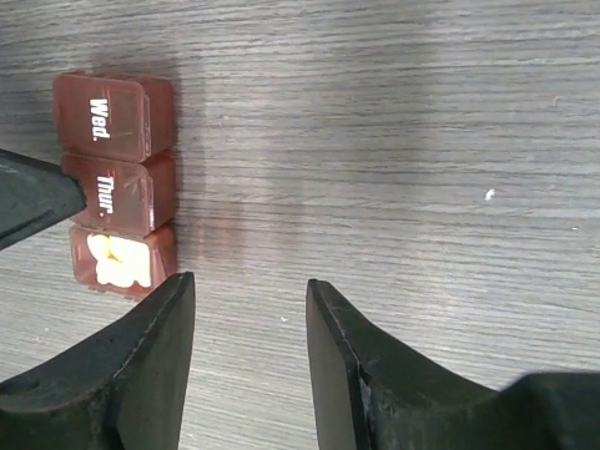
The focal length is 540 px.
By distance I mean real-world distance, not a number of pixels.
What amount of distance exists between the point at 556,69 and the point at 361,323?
100 millimetres

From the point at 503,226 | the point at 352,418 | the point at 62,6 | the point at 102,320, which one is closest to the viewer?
the point at 352,418

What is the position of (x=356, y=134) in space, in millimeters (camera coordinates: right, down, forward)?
(18, -30, 182)

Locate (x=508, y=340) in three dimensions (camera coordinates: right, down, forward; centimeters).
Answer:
(7.1, 4.0, 19.1)

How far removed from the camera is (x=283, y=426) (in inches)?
9.35

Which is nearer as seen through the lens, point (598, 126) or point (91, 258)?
point (598, 126)

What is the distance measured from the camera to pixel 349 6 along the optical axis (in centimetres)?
16.9

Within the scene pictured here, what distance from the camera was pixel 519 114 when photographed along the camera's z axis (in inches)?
6.50

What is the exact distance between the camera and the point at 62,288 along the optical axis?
0.252 meters

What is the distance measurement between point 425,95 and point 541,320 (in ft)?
0.276

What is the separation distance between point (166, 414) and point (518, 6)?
141 millimetres

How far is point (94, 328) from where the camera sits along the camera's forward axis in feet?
0.834

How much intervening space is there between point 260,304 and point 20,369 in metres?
0.160

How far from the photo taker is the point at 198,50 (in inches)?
7.45

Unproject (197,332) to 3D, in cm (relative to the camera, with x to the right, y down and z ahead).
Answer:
(-4.5, 4.7, 23.4)

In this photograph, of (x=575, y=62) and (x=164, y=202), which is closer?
(x=575, y=62)

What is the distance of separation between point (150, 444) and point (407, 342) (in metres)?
0.130

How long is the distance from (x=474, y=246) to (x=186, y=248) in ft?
0.364

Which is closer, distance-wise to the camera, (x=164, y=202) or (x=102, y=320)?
(x=164, y=202)

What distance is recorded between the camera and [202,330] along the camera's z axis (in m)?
0.233

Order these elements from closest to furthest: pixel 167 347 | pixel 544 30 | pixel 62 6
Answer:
pixel 167 347
pixel 544 30
pixel 62 6

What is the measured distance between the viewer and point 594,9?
151 millimetres

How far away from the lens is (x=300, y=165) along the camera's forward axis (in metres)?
0.192
